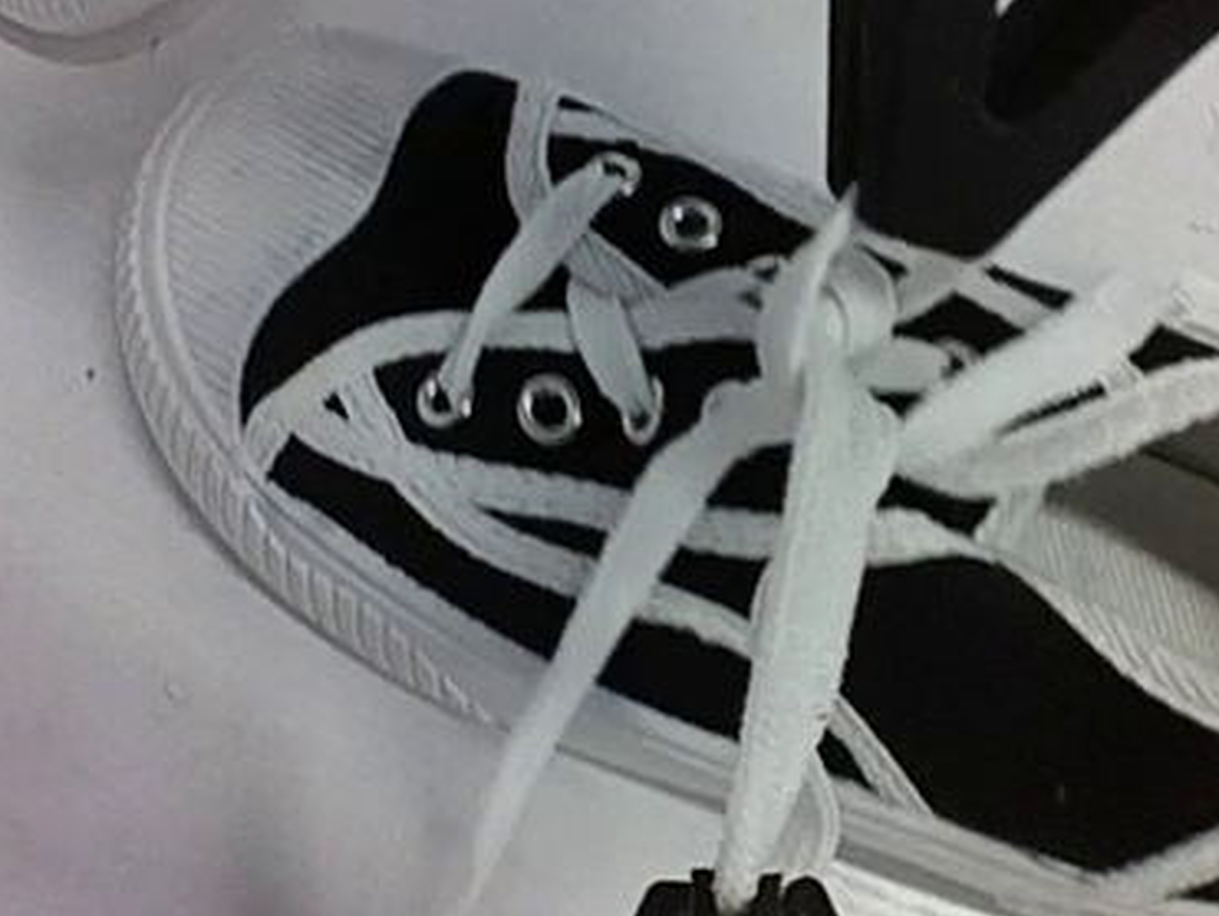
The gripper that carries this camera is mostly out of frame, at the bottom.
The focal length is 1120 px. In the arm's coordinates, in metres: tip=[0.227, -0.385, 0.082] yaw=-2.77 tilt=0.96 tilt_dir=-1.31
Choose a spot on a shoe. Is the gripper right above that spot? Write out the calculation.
Shoe: at (558, 291)
Going straight down, the gripper lands at: (676, 913)
Offset right in the image ≈ -0.023 m
Offset up in the image ≈ 0.082 m
Image right, in the arm's axes = (cos(yaw), sin(yaw)) = (cos(-2.77), sin(-2.77)) = (-0.932, -0.363)
Image up, in the arm's axes = (-sin(yaw), cos(yaw)) = (0.363, -0.932)
Move = offset right * image right + offset up * image up = -0.023 * (-0.932, -0.363) + 0.082 * (0.363, -0.932) = (0.051, -0.068) m
New position = tip + move = (0.227, -0.385) + (0.051, -0.068) = (0.278, -0.453) m
Distance to move = sqrt(0.051^2 + (-0.068)^2) = 0.085 m
Lined up (within 0.02 m)? 0.085 >= 0.02, so no
